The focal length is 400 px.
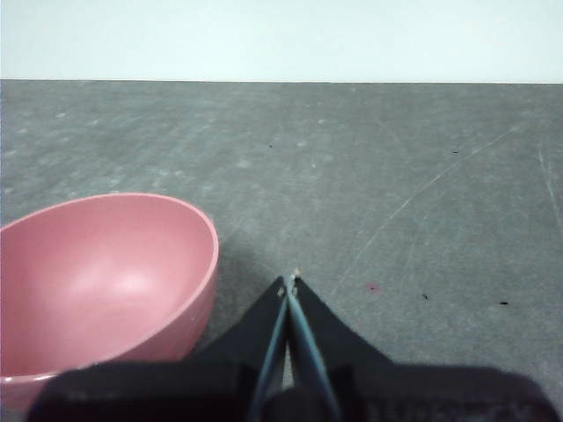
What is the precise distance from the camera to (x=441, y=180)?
421mm

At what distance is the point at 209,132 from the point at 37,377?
1.456 ft

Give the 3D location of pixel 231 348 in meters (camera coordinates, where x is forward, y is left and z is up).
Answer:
(0.084, 0.012, -0.029)

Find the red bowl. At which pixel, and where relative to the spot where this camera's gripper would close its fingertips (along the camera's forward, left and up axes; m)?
(101,282), offset (0.147, 0.132, -0.026)

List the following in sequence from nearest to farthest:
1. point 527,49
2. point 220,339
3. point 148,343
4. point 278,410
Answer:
1. point 278,410
2. point 220,339
3. point 148,343
4. point 527,49

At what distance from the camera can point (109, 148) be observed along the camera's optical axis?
1.719 ft

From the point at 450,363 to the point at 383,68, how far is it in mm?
598

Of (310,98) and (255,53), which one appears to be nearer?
(310,98)

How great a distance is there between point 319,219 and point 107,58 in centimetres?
65.0

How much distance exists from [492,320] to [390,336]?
0.231 feet

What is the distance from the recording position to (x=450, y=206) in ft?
1.245

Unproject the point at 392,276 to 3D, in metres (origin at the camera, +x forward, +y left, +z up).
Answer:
(0.303, -0.080, -0.051)

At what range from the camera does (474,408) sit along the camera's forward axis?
0.175 ft

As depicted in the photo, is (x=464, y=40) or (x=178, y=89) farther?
(x=178, y=89)

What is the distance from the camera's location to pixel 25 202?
41.5cm

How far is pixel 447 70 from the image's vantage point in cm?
70.4

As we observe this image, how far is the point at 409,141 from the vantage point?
50.7 cm

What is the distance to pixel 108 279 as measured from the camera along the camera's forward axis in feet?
0.927
